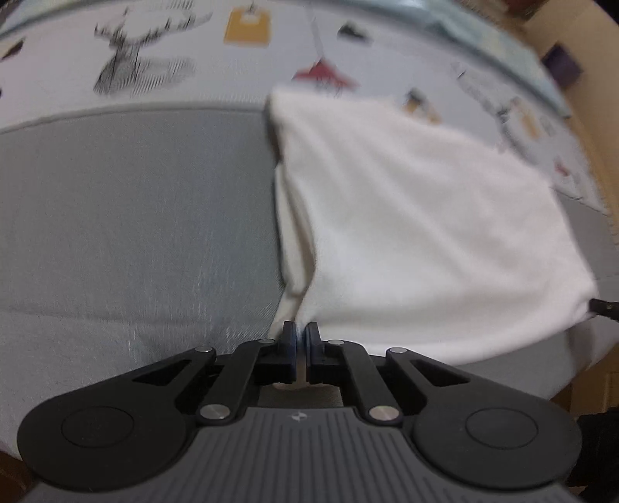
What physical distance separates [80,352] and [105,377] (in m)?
0.027

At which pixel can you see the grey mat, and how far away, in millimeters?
(128, 217), 188 millimeters

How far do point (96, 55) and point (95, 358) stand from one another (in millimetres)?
352

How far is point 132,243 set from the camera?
0.184 m

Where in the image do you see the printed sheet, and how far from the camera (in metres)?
(240, 70), 0.260 metres

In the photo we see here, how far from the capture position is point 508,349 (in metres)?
0.216

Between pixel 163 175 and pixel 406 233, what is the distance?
19.9 cm

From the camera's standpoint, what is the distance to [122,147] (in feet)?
0.663

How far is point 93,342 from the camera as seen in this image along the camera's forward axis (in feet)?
0.513

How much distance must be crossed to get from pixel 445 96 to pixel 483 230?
253 millimetres

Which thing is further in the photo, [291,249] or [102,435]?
[291,249]

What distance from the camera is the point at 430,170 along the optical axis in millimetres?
248

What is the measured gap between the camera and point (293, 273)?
0.191 meters

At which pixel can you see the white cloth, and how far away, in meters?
(418, 217), 0.222 meters

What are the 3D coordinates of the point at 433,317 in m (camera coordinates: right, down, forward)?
(0.101, 0.045, 0.202)

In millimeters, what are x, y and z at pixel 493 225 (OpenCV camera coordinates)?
(203, -35, 254)

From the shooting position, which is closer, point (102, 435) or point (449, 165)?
point (102, 435)

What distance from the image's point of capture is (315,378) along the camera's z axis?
101 millimetres

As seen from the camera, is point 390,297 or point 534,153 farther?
point 534,153

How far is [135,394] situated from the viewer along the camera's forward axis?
0.060 metres
